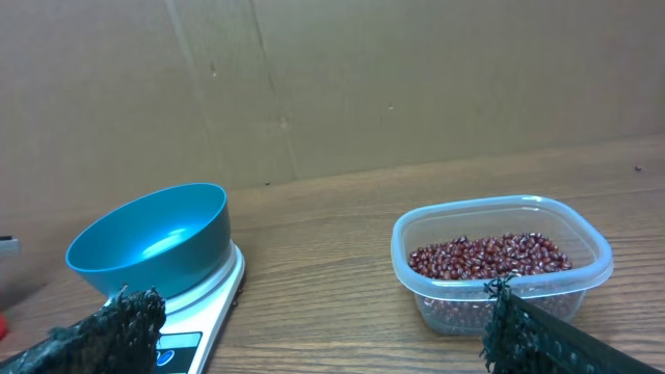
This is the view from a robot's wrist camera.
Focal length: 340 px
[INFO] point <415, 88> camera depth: 554 mm
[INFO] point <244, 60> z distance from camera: 567 mm
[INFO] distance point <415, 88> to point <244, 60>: 288 mm
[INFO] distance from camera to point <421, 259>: 324 mm
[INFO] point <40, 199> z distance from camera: 753 mm
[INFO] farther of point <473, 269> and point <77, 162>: point <77, 162>
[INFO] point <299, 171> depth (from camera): 644 mm
